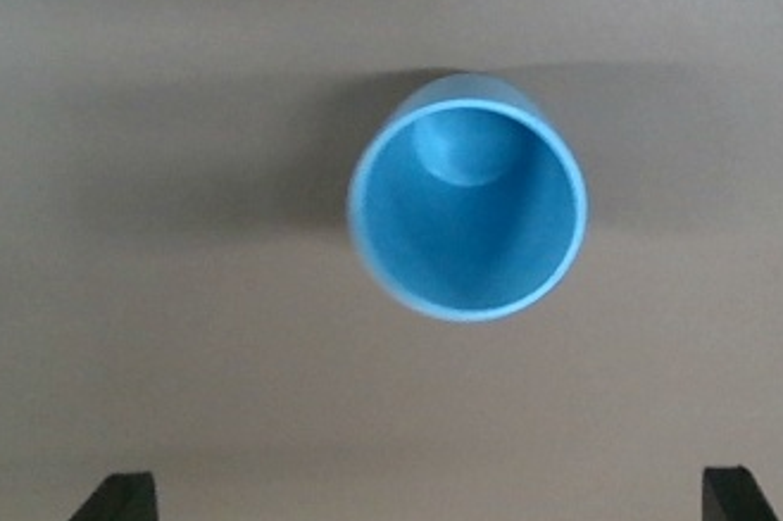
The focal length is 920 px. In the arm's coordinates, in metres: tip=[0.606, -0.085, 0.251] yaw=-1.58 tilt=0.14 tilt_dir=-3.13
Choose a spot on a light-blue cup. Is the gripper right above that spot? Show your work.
Light-blue cup: pixel (470, 198)
Going straight down, the gripper lands at: (461, 135)
Offset right in the picture: about 0.003 m
Offset up in the picture: about -0.027 m
Picture right, in the arm's axes = (cos(yaw), sin(yaw)) = (cos(-1.58), sin(-1.58)) = (-0.009, -1.000)
Picture up, in the arm's axes = (-sin(yaw), cos(yaw)) = (1.000, -0.009)
Move = offset right * picture right + offset up * picture up = 0.003 * (-0.009, -1.000) + (-0.027) * (1.000, -0.009) = (-0.027, -0.003) m
Goal = tip + move = (0.606, -0.085) + (-0.027, -0.003) = (0.579, -0.088) m
Length of the move = sqrt((-0.027)^2 + (-0.003)^2) = 0.027 m
Lined up (within 0.02 m)? 0.027 >= 0.02, so no
